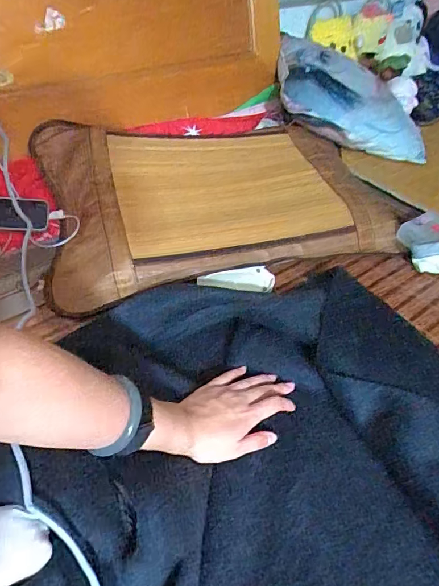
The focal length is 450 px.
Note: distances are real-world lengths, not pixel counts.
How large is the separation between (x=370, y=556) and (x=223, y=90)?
0.954 meters

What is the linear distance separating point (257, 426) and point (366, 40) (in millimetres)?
1128

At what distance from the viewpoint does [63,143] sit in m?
0.843

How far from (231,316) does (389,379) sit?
22.8cm

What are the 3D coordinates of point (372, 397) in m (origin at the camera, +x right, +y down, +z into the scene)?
(0.189, 0.130, 0.552)

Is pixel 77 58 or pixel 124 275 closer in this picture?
pixel 124 275

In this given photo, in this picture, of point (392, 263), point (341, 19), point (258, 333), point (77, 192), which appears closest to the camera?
point (258, 333)

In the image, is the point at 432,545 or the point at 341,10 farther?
the point at 341,10

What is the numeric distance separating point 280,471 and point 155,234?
42.3 cm

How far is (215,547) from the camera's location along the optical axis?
0.441 metres

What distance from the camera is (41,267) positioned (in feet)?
2.442

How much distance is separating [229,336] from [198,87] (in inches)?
25.27

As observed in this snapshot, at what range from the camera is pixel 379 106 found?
0.953 metres

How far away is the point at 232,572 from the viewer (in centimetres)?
43.0

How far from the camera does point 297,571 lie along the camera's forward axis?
0.445 m

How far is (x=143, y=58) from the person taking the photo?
0.902 metres

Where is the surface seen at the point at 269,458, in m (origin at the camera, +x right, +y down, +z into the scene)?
(0.059, 0.194, 0.523)

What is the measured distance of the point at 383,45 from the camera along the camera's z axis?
122.8cm

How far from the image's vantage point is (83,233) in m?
0.744

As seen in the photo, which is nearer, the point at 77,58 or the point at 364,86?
the point at 77,58

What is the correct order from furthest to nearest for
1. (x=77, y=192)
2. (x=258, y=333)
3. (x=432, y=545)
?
(x=77, y=192)
(x=258, y=333)
(x=432, y=545)

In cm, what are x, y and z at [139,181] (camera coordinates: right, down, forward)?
(-15.1, -20.9, 84.0)

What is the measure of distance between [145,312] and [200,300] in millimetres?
82
